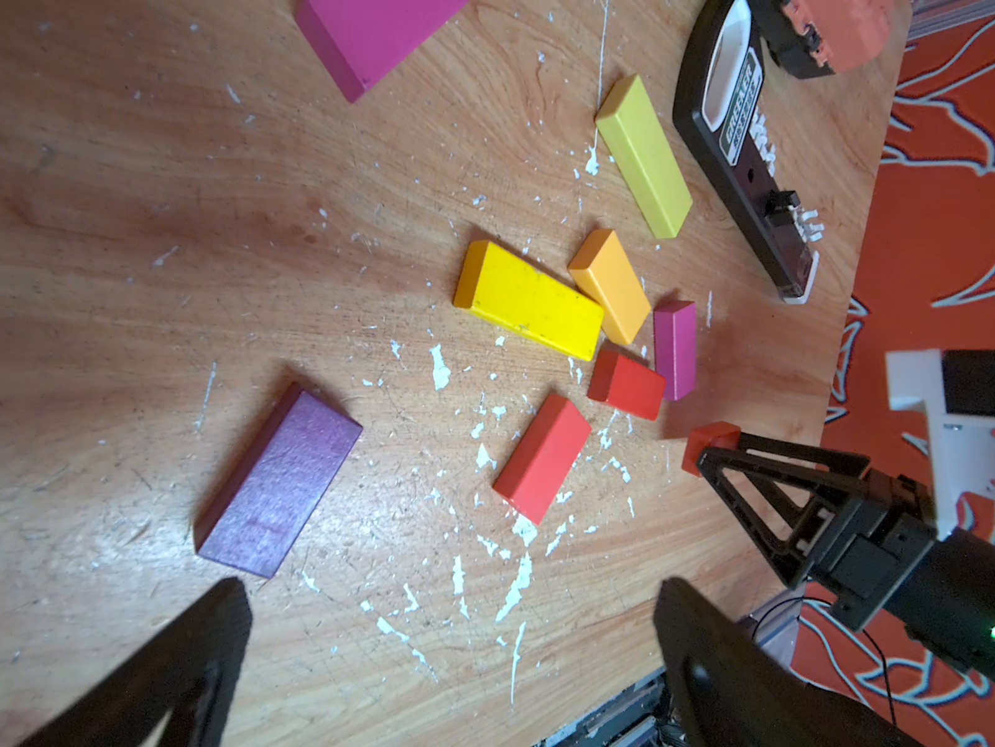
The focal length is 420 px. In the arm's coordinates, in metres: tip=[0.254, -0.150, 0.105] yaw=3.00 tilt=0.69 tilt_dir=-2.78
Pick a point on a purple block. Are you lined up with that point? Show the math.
Purple block: at (280, 482)
Going straight down, the gripper lands at: (332, 480)
Error right in the picture ≈ -0.019 m
Error up in the picture ≈ 0.003 m
Picture right, in the arm's axes = (cos(yaw), sin(yaw)) = (cos(3.00), sin(3.00)) = (-0.990, 0.141)
Picture up, in the arm's axes = (-sin(yaw), cos(yaw)) = (-0.141, -0.990)
Move = error right · picture right + error up · picture up = -0.019 · (-0.990, 0.141) + 0.003 · (-0.141, -0.990) = (0.018, -0.006) m
Goal = tip + move = (0.254, -0.150) + (0.018, -0.006) = (0.272, -0.156) m
Length of the move = √(0.018² + (-0.006)²) = 0.019 m
Lined up (within 0.02 m)? 0.019 < 0.02, so yes
